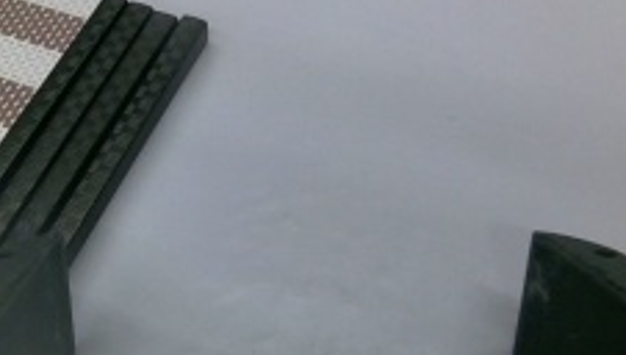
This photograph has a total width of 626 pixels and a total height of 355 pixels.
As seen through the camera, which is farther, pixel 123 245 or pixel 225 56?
pixel 225 56

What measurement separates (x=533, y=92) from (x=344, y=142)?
44mm

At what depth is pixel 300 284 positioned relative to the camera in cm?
10.8

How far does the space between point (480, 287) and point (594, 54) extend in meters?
0.067

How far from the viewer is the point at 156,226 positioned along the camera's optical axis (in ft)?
0.365

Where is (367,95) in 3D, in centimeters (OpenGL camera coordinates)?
(1.1, 1.7, -13.3)

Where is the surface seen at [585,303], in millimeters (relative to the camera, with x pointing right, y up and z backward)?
(33, -16, -78)

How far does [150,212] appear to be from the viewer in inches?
4.44

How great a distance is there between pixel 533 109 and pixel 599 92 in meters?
0.016

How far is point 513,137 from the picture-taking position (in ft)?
0.430

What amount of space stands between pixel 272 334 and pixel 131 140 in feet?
0.153

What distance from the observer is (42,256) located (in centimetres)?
7.8

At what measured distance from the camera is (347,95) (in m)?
0.133

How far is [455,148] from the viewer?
5.03 inches

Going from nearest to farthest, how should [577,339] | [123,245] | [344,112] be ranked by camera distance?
[577,339], [123,245], [344,112]

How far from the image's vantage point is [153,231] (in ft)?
0.363

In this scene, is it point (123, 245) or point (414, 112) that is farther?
point (414, 112)

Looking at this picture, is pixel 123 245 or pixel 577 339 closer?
pixel 577 339

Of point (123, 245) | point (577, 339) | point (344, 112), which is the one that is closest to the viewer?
point (577, 339)

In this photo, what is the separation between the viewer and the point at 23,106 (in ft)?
0.404

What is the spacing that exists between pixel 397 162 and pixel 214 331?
50 millimetres

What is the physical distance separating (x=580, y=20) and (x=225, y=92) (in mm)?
85

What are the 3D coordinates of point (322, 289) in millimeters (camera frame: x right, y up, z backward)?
(1, -20, -108)
